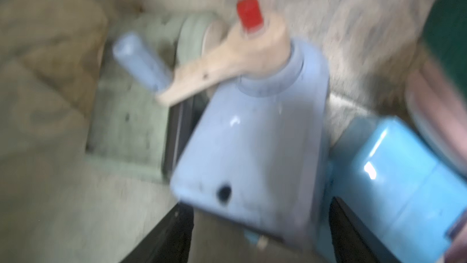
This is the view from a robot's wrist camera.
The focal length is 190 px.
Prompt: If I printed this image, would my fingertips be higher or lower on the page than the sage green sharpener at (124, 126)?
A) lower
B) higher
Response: A

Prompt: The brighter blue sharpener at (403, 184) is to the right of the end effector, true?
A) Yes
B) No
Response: A

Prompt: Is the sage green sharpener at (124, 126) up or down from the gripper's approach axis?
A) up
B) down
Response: A

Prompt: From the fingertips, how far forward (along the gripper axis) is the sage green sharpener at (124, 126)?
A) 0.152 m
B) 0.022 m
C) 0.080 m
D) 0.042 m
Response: B

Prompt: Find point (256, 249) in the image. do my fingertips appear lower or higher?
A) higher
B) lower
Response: A

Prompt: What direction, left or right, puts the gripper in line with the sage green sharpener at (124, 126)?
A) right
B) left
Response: B

